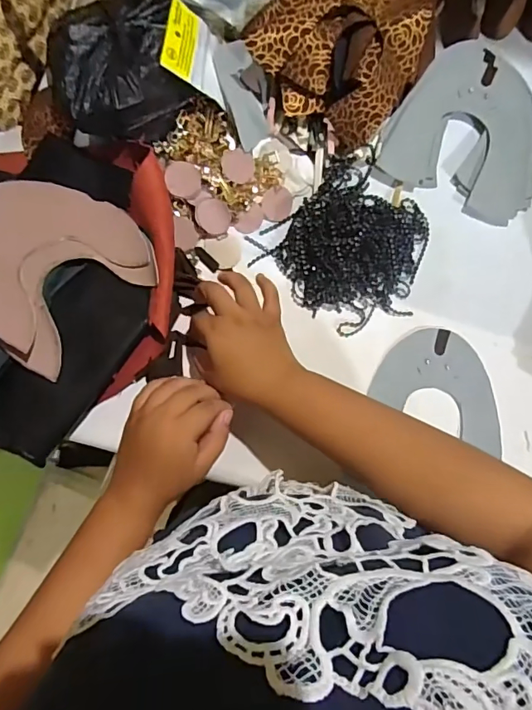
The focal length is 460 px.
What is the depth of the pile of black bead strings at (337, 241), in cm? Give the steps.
Opposite edges: (248, 265), (373, 147)
Actual span ≈ 17.5 cm
Span in the image = √((373 - 248)² + (265 - 147)²) = 172 px
Distance = focal length × actual span / span in the image = 460 × 17.5 / 172 = 46.8 cm
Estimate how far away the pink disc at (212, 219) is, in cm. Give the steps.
Opposite edges: (212, 197), (212, 236)
Actual span ≈ 3.9 cm
Span in the image = 236 - 197 = 39 px
Distance = focal length × actual span / span in the image = 460 × 3.9 / 39 = 46.0 cm
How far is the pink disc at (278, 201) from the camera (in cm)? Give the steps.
Opposite edges: (277, 186), (277, 222)
Actual span ≈ 3.8 cm
Span in the image = 222 - 186 = 36 px
Distance = focal length × actual span / span in the image = 460 × 3.8 / 36 = 48.6 cm
